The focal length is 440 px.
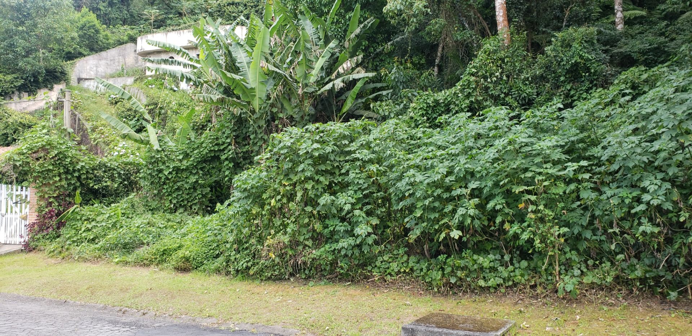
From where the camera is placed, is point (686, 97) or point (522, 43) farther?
point (522, 43)

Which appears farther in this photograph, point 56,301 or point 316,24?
point 316,24

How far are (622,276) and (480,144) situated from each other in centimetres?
240

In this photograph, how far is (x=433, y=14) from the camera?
13102 mm

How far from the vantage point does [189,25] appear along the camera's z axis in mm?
29094

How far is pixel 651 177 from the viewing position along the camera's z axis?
507cm

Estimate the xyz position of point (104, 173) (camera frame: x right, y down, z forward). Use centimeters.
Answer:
(-733, 15, 1351)

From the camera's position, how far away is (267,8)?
12969 mm

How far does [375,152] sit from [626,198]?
352 centimetres

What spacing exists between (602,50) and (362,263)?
8558 millimetres

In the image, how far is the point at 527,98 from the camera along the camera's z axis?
424 inches

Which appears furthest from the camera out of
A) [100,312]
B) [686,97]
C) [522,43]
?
[522,43]

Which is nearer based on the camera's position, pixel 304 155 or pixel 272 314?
pixel 272 314

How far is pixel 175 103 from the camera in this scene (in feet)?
67.6

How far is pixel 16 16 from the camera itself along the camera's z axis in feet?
98.2

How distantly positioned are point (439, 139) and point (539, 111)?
1.87 m

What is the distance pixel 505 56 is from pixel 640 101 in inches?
214

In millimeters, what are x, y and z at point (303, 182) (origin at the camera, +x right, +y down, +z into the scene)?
(-698, 236, 7270)

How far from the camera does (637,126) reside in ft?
17.7

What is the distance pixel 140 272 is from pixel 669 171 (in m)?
8.79

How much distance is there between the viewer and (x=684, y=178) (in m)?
5.07

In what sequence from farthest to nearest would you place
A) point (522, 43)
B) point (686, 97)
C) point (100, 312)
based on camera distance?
point (522, 43) → point (100, 312) → point (686, 97)

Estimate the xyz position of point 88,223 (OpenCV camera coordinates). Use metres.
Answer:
(-6.62, 1.41, 11.41)
